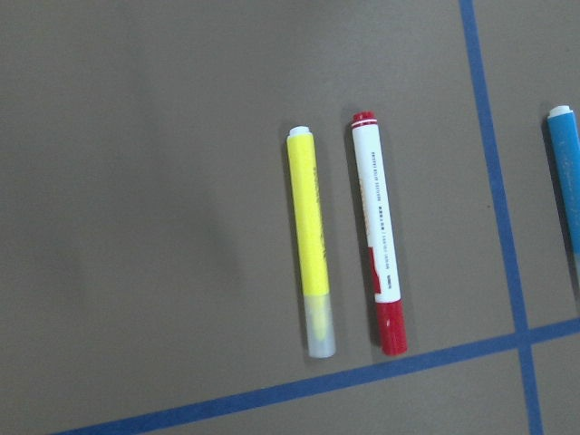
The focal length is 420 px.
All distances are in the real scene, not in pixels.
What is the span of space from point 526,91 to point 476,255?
0.385 ft

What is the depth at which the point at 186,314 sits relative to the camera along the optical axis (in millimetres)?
243

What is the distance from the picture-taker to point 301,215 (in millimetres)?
245

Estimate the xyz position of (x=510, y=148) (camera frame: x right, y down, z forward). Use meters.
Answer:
(0.148, -0.048, 0.282)

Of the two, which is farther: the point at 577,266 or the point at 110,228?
the point at 577,266

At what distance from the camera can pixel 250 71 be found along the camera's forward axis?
0.254 m

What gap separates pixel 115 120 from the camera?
240mm

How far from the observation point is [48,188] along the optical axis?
23.3cm

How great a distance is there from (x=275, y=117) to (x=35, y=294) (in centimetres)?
16.9

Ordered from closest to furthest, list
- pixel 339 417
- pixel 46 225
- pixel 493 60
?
pixel 46 225 < pixel 339 417 < pixel 493 60

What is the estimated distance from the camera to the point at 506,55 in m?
0.284

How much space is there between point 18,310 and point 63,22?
16.3cm

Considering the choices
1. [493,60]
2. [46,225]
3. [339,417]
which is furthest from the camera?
[493,60]

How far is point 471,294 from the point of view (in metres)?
0.274

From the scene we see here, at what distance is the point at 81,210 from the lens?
23.5 cm

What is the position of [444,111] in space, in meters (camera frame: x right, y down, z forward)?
(0.101, -0.071, 0.275)

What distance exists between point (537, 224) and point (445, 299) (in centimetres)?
8.4

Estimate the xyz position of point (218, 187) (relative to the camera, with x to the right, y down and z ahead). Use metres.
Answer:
(-0.042, -0.019, 0.248)

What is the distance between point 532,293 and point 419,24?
19.4 cm

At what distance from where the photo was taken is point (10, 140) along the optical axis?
0.230 metres

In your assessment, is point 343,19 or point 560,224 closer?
point 343,19

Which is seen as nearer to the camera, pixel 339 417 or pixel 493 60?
pixel 339 417

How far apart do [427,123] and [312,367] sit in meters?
0.171
